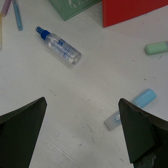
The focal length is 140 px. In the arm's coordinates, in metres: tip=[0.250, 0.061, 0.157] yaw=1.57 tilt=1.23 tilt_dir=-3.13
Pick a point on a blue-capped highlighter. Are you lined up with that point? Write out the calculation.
Blue-capped highlighter: pixel (145, 98)
Where the gripper would land if lowered vertically: (85, 117)
Offset right in the picture ~ 0.121 m
Offset up in the picture ~ 0.036 m
Picture right, in the arm's axes = (cos(yaw), sin(yaw)) = (cos(1.57), sin(1.57)) = (0.001, 1.000)
Picture up, in the arm's axes = (-sin(yaw), cos(yaw)) = (-1.000, 0.001)
Move = offset right * picture right + offset up * picture up = 0.121 * (0.001, 1.000) + 0.036 * (-1.000, 0.001) = (-0.036, 0.121) m
Target = tip + move = (0.250, 0.061) + (-0.036, 0.121) = (0.214, 0.182) m
Distance to move = sqrt((-0.036)**2 + 0.121**2) = 0.126 m
Lined up (within 0.02 m)? 0.126 >= 0.02, so no
